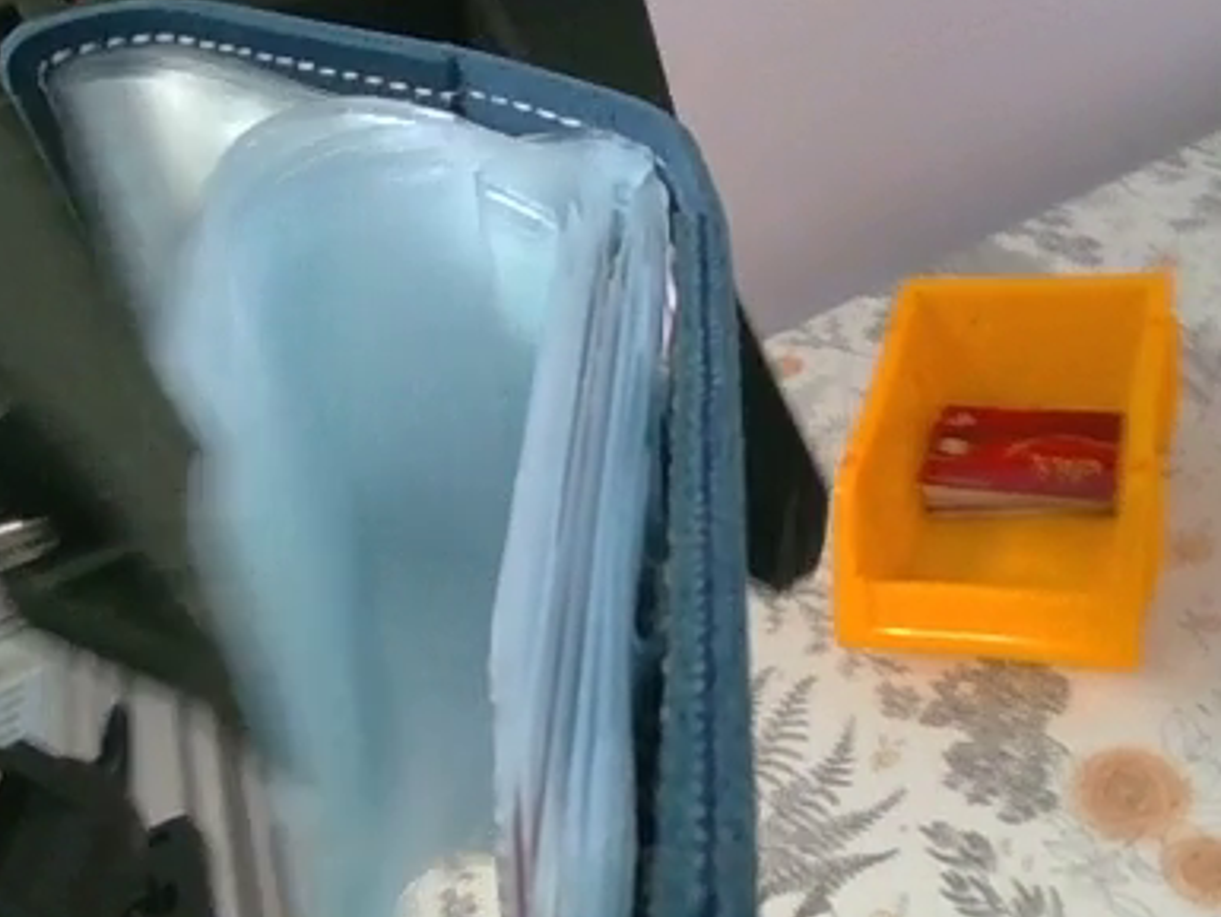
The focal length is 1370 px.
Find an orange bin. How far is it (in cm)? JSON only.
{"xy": [968, 337], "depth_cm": 63.3}
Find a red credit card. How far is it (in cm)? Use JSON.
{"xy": [1013, 458], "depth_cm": 62.1}
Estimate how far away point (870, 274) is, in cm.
81.4
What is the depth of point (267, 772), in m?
0.649
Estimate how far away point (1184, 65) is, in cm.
78.8
